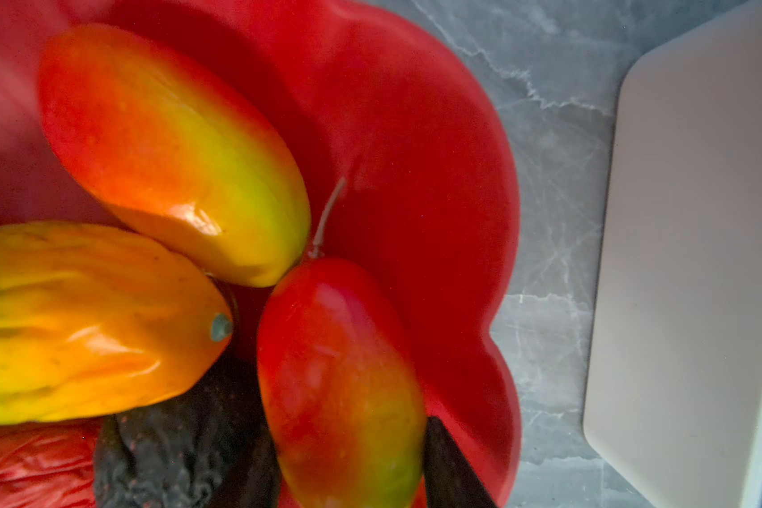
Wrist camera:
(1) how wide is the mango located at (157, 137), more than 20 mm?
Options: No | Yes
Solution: Yes
